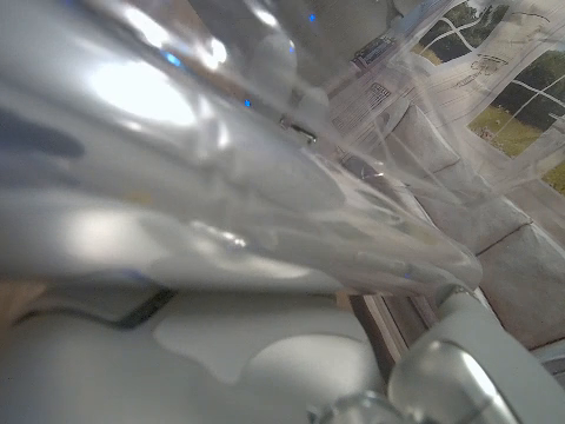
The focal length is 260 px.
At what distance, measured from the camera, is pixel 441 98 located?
65.1 centimetres

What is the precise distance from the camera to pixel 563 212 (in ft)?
1.326

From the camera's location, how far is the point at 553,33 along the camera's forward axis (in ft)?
1.719

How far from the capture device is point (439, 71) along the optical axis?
2.279 feet

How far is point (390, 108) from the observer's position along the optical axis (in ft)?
2.395

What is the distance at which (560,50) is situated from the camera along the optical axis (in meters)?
0.501

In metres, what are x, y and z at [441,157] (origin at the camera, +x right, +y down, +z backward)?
(0.376, -0.119, -0.575)

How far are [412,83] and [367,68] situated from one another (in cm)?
23.3

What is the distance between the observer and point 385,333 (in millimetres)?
480

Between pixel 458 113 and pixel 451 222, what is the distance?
0.935 feet

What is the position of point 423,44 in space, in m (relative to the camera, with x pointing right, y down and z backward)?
(0.438, -0.480, -0.776)

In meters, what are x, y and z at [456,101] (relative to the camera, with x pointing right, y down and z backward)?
(0.448, -0.262, -0.629)

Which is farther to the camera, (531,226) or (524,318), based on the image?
(531,226)

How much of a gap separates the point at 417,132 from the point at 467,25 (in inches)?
15.27

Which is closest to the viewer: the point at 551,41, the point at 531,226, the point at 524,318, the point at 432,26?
the point at 524,318

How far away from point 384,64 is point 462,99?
327 millimetres

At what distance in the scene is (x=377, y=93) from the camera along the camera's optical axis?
2.655 feet

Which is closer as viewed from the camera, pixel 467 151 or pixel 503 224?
pixel 503 224

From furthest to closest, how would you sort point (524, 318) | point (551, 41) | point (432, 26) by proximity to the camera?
point (432, 26)
point (551, 41)
point (524, 318)

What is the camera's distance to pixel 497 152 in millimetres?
515

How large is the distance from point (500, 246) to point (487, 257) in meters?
0.030

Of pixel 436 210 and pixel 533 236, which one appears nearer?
pixel 533 236

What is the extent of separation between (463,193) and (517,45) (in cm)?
38.4
